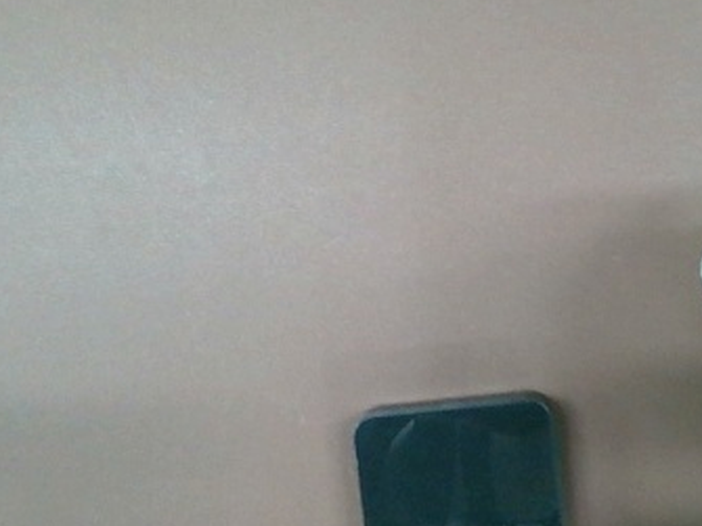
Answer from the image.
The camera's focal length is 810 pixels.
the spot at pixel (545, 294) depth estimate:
28.7cm
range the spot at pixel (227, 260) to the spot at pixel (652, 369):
16.1cm
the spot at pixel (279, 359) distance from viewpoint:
30.8cm
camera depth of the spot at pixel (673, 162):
27.7cm
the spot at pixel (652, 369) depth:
27.9cm
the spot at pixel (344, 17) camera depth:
30.1cm
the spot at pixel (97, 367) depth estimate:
32.3cm
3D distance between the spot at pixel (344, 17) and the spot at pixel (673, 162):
12.8cm
